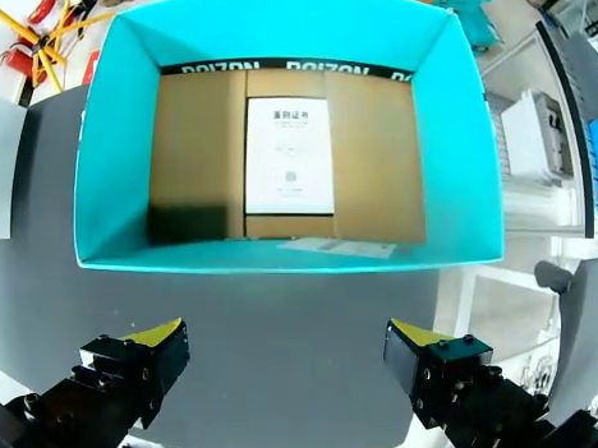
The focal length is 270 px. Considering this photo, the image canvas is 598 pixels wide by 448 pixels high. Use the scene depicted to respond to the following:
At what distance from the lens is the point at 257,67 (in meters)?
0.34

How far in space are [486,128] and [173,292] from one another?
434 millimetres

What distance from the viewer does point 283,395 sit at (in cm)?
34.6

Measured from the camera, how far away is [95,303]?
33.1 centimetres

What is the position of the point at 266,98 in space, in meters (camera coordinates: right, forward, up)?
(-0.044, 0.348, 0.176)

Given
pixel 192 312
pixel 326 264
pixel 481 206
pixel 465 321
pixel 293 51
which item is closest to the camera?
pixel 326 264

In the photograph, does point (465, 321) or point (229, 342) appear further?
point (465, 321)

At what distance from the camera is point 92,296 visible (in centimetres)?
33.1

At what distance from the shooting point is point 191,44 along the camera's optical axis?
0.28 m

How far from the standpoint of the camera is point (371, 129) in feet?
1.16

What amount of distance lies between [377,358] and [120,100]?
0.49 metres

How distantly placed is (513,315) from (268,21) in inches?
38.98

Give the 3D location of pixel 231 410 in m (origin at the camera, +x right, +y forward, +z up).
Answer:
(-0.103, 0.341, -0.293)

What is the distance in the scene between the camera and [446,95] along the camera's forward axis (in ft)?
0.89

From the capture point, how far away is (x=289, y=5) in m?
0.23

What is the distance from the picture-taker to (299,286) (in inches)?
13.73

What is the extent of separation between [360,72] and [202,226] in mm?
314

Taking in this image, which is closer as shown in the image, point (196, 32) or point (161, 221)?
point (196, 32)

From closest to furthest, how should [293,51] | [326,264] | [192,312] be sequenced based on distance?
[326,264] → [293,51] → [192,312]

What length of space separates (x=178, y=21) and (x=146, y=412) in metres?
0.36

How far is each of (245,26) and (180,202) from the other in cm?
24.5

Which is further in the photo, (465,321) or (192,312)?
(465,321)

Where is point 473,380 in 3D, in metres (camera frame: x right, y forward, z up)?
(0.053, 0.058, -0.047)
